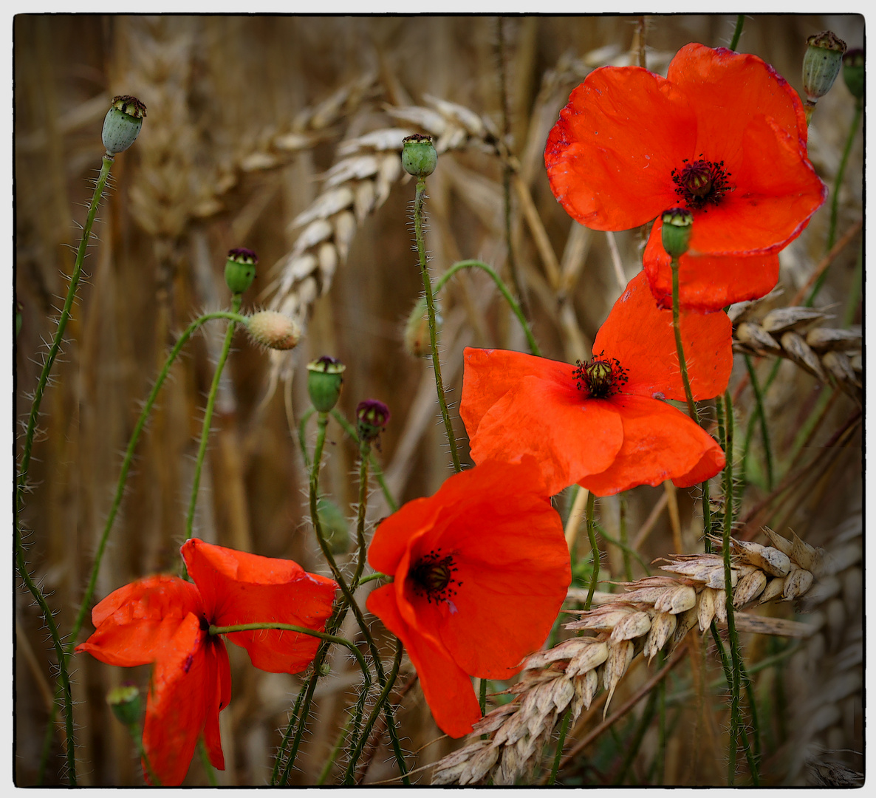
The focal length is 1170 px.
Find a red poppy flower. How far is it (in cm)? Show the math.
Pixel: (470, 581)
Opposite edges: (436, 721), (504, 463)
Size in the image = sqrt((504 - 436)^2 + (721 - 463)^2) = 267 px
Real size: about 6.5 cm
Distance = focal length * real size / size in the image = 1170 * 6.5 / 267 = 28.5 cm
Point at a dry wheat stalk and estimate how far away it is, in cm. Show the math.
Pixel: (622, 641)
Opposite edges: (433, 778), (797, 539)
Size in the image = sqrt((797 - 433)^2 + (778 - 539)^2) = 435 px
Real size: about 10.6 cm
Distance = focal length * real size / size in the image = 1170 * 10.6 / 435 = 28.5 cm
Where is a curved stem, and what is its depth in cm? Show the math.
Pixel: (432, 324)
Opposite edges: (419, 179), (456, 471)
Size in the image = sqrt((456 - 419)^2 + (471 - 179)^2) = 294 px
Real size: about 7.4 cm
Distance = focal length * real size / size in the image = 1170 * 7.4 / 294 = 29.4 cm
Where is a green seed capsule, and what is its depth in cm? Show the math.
Pixel: (122, 123)
Opposite edges: (111, 155), (132, 97)
Size in the image = sqrt((132 - 111)^2 + (155 - 97)^2) = 62 px
Real size: about 1.5 cm
Distance = focal length * real size / size in the image = 1170 * 1.5 / 62 = 28.3 cm
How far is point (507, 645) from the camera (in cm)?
29.0
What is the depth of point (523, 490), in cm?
27.9
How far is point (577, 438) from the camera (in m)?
0.281
